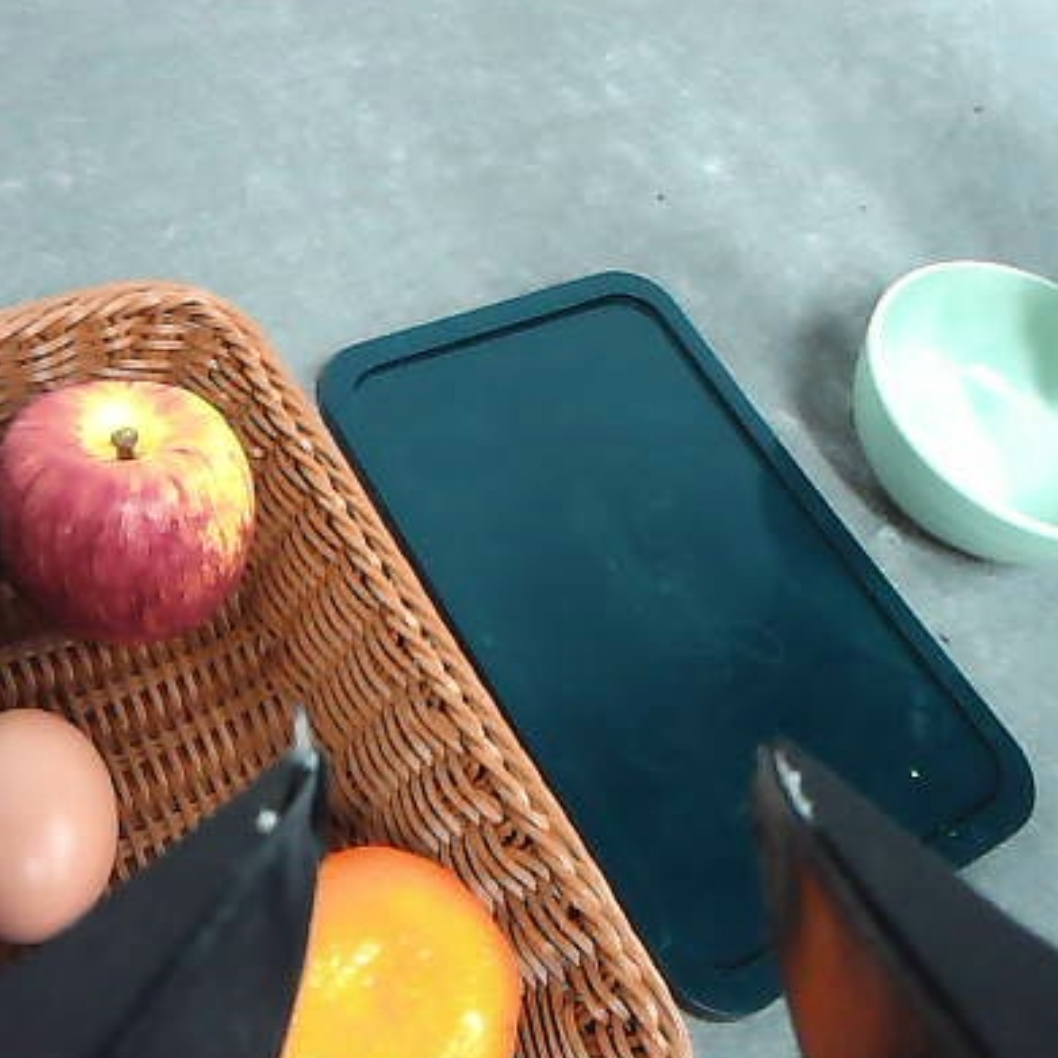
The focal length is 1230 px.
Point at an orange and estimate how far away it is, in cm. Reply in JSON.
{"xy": [393, 999], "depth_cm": 28.6}
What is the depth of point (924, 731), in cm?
44.2
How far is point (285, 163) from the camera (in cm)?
53.2
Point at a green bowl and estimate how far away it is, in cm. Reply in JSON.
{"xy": [1021, 420], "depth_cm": 55.1}
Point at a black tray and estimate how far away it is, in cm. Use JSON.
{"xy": [683, 572], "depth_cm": 45.7}
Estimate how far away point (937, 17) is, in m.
0.739
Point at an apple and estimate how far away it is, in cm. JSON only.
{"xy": [123, 507], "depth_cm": 32.9}
